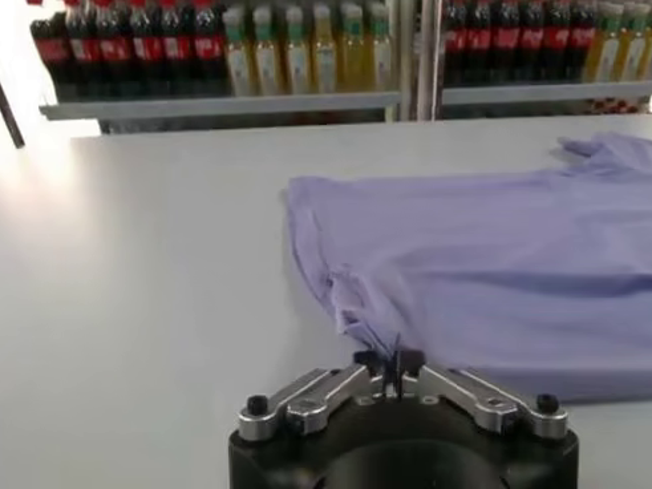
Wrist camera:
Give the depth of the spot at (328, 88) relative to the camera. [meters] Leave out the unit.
1.15
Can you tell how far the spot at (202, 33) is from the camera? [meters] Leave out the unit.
1.08
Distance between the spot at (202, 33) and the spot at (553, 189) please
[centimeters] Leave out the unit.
94
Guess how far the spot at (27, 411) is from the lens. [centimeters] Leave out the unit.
25
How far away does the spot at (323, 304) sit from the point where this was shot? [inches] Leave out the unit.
12
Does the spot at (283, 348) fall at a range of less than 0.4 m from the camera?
Yes.
